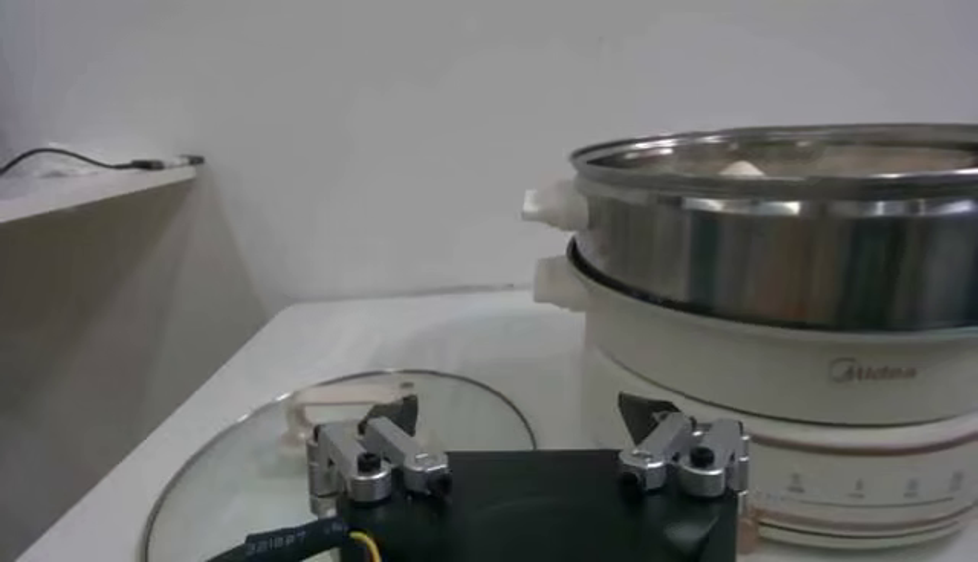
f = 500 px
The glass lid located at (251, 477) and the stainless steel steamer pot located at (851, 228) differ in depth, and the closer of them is the stainless steel steamer pot.
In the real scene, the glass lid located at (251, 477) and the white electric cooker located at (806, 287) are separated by 40 cm, point to point.
